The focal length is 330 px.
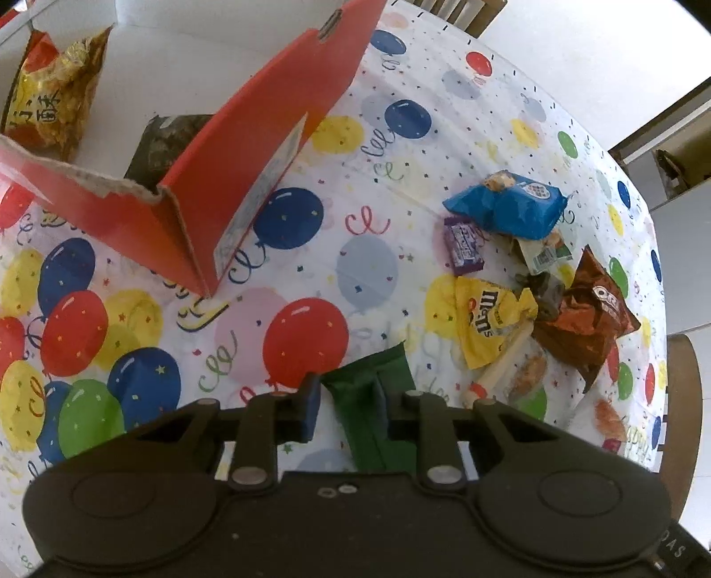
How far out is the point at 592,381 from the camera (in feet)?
0.68

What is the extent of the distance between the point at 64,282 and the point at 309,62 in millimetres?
175

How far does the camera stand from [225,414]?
0.09 metres

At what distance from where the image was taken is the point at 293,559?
0.04m

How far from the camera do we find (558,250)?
0.21 metres

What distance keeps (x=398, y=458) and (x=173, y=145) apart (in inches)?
8.08

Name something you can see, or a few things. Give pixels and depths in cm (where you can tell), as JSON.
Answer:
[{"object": "yellow-orange snack bag", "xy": [53, 89]}, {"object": "balloon tablecloth", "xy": [311, 249], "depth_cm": 18.7}, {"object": "dark green packet", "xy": [369, 378], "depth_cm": 17.1}, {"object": "purple packet", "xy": [462, 245], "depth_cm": 21.0}, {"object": "open red box", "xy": [249, 147], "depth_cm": 10.7}]

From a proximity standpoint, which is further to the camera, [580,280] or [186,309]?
[580,280]

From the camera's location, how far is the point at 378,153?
220 millimetres

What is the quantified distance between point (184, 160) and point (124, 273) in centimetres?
12.0

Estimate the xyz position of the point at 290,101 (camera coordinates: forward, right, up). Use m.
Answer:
(0.121, -0.025, 0.086)

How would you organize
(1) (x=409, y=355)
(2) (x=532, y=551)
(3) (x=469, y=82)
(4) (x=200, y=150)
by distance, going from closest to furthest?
(2) (x=532, y=551) < (4) (x=200, y=150) < (1) (x=409, y=355) < (3) (x=469, y=82)

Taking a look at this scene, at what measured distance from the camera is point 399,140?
229 mm

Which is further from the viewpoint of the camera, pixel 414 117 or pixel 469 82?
pixel 469 82

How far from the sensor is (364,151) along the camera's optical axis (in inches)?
8.49

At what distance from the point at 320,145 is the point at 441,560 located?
0.23m

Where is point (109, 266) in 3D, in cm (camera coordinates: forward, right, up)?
(15.0, -13.5, 2.1)

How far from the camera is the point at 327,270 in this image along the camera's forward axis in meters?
0.19
